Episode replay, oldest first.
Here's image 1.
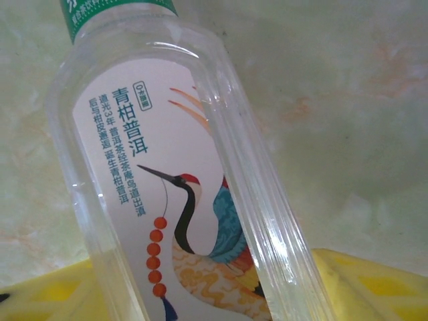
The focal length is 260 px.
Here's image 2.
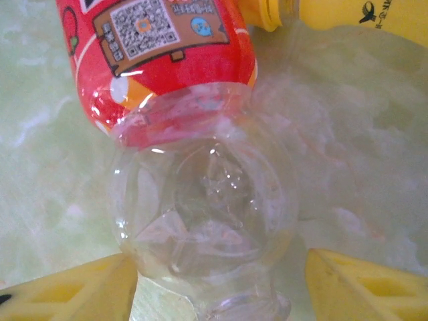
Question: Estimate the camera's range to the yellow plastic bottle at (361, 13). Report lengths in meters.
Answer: 0.085 meters

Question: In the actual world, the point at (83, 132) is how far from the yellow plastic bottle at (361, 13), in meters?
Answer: 0.131 meters

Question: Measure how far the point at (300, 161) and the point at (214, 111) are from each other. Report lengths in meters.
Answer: 0.054 meters

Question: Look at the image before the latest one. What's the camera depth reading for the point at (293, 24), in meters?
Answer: 0.132 meters

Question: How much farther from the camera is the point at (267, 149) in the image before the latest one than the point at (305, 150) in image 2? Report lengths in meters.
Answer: 0.021 meters

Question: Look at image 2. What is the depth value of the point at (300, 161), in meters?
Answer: 0.109 meters

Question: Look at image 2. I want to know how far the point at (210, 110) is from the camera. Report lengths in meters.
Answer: 0.071 meters

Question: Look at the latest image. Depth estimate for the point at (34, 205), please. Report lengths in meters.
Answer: 0.133 meters

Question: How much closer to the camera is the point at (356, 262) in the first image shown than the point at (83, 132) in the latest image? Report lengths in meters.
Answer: 0.057 meters

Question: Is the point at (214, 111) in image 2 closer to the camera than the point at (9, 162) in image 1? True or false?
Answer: true

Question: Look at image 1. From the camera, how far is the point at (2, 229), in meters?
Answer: 0.138 meters

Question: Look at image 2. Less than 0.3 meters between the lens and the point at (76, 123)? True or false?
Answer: true

